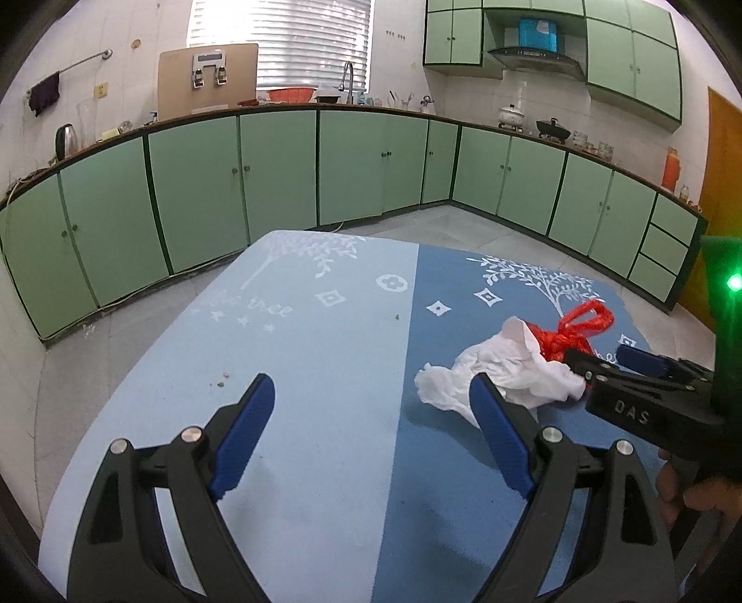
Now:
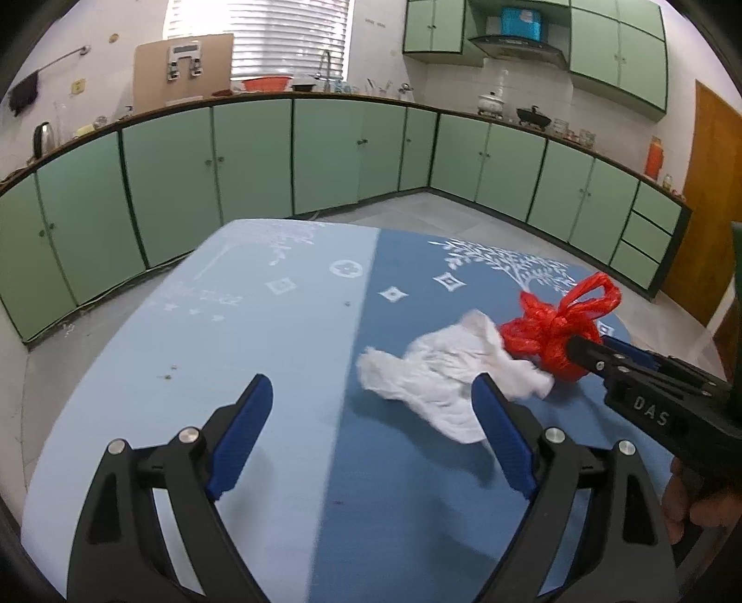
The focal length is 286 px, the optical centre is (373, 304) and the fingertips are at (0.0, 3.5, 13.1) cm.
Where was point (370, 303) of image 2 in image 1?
[418, 316]
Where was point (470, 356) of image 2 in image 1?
[512, 363]
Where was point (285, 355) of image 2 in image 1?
[339, 365]
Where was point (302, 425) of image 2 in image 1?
[362, 433]
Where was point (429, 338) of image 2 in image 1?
[474, 350]
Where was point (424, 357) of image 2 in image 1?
[471, 367]
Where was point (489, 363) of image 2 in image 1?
[528, 368]
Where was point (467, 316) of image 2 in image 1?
[506, 324]
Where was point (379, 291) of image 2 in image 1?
[425, 305]
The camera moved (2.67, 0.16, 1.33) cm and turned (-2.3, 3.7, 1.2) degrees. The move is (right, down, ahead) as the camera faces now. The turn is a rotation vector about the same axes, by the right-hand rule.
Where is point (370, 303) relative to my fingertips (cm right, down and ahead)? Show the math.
Match in image 1: (418, 316)
Lens distortion: small
Without the rotation = (418, 316) rotated by (2.3, -3.7, -1.2) degrees = (399, 304)
Disparity in x = 399 - 370 = 29 px
Pixels from centre = 399 - 373 = 26 px
Depth = (focal length * move right - pixels from centre * move ahead) / disparity = (286 * 2.67 - 26 * 1.33) / 29 = (763.62 - 34.58) / 29 = 729.04 / 29 = 25.1 cm
Right of the camera = (x - centre x) * depth / focal length = (370 - 373) * 25.1 / 286 = -0.3 cm
Down from the camera = (y - centre y) * depth / focal length = (303 - 304) * 25.1 / 286 = -0.1 cm
From the fingertips = (right, down, depth) - fingertips = (-0.3, -0.1, 25.1) - (0.0, 3.5, 13.1) = (-0.3, -3.6, 12.0) cm
Is that point where the fingertips would close? no
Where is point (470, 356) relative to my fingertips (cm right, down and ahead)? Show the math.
Match in image 1: (512, 363)
Lens distortion: too large to triangulate
Depth ≈ 17.6 cm
Right of the camera ≈ 6.3 cm
Down from the camera ≈ 3.4 cm
From the fingertips = (right, down, depth) - fingertips = (6.3, 3.4, 17.6) - (0.0, 3.5, 13.1) = (6.3, -0.1, 4.5) cm
Is that point where the fingertips would close? no
